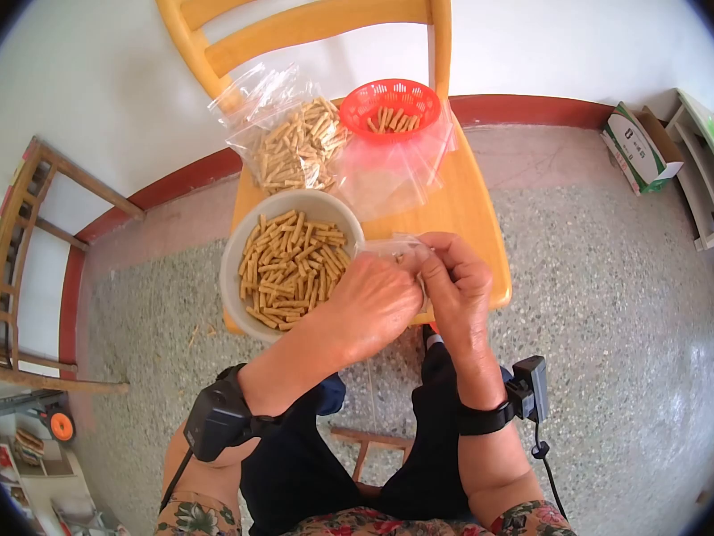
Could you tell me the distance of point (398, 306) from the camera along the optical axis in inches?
8.35

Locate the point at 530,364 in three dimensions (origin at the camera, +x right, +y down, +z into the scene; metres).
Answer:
(0.172, 0.096, 0.221)

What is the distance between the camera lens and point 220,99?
361 mm

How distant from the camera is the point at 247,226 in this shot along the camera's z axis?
35.3 cm

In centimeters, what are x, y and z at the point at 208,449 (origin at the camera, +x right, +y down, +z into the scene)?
(-10.7, 13.0, 14.3)

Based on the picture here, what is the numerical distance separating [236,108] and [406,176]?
12.81 inches

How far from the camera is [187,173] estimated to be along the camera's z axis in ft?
3.037

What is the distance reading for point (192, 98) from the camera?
0.701m

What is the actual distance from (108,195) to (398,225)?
1253mm

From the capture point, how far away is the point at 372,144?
420 millimetres

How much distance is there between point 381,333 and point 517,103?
1031 mm

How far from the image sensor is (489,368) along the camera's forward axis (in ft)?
0.700

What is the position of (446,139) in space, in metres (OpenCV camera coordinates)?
(0.143, -0.204, 0.388)

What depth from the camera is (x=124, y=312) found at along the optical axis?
90.8 centimetres

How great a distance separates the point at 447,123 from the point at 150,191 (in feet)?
3.983

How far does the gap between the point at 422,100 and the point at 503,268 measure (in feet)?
1.016

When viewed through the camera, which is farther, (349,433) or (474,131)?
(474,131)

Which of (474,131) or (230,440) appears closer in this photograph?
(230,440)

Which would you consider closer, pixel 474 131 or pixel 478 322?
pixel 478 322

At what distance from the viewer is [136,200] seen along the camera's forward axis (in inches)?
37.65

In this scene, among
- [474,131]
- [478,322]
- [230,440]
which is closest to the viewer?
[230,440]

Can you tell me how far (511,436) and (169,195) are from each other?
54.77 inches

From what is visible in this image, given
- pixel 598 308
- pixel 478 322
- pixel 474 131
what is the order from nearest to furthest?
pixel 478 322 → pixel 598 308 → pixel 474 131
